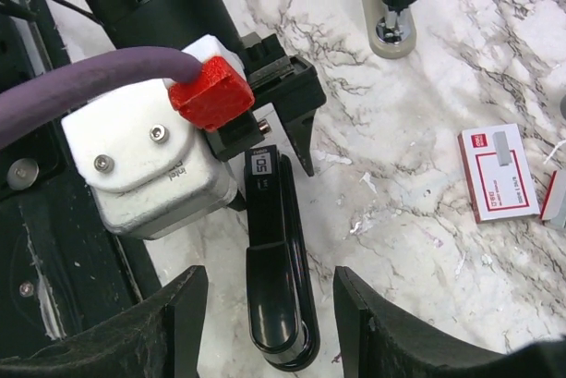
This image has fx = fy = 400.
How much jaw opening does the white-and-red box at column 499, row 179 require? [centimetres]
Around 4.2 cm, I'd say.
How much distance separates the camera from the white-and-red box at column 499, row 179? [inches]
10.8 in.
